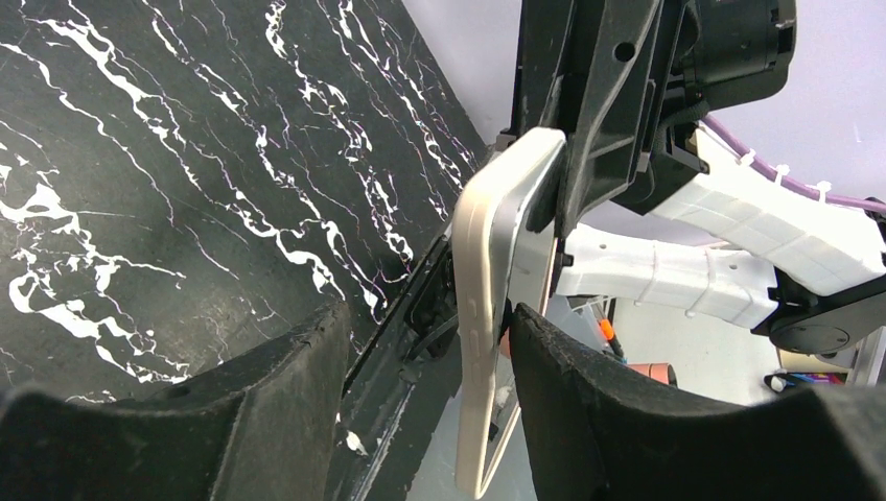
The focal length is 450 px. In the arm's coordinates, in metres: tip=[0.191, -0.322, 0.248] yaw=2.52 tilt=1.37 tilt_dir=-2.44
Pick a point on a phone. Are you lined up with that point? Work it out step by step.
Phone: pixel (503, 255)
Spot straight below the gripper: (427, 308)
Gap right in the image ≈ -0.008 m (as if seen from straight overhead; perspective puts the point's pixel right of the landing spot)
Gap up in the image ≈ 0.009 m
Image right, in the arm's axes = (cos(yaw), sin(yaw)) = (cos(2.52), sin(2.52)) = (-0.813, 0.582)
Image up, in the arm's axes = (-sin(yaw), cos(yaw)) = (-0.582, -0.813)
Move = gap right × image right + gap up × image up = -0.008 × (-0.813, 0.582) + 0.009 × (-0.582, -0.813) = (0.001, -0.012) m
New position = tip + move = (0.191, -0.322) + (0.001, -0.012) = (0.192, -0.334) m
Length of the move = √(0.001² + (-0.012)²) = 0.012 m
Lined up (within 0.02 m)? 0.012 < 0.02, so yes
